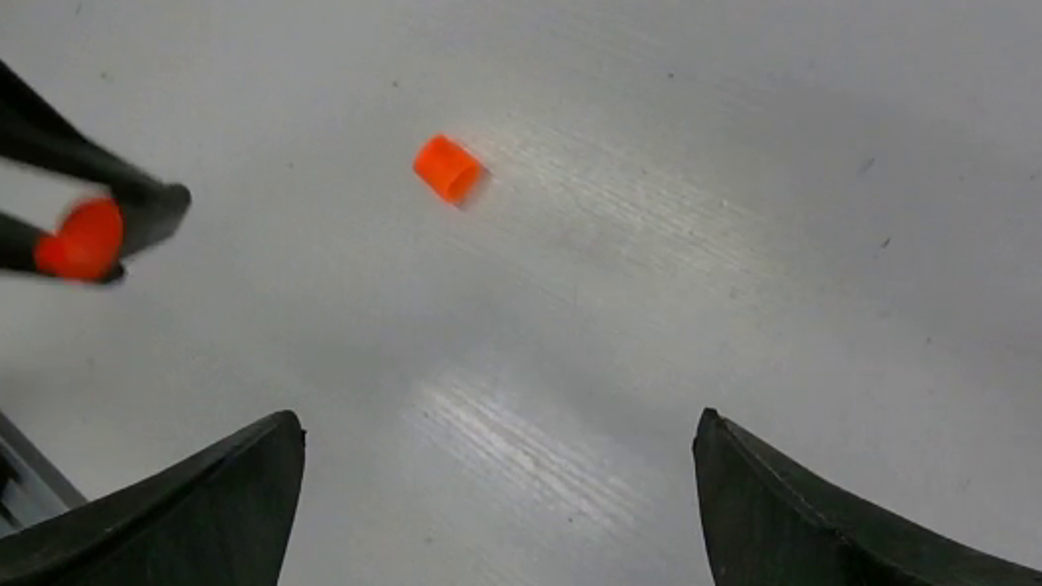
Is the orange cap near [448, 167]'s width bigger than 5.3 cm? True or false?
False
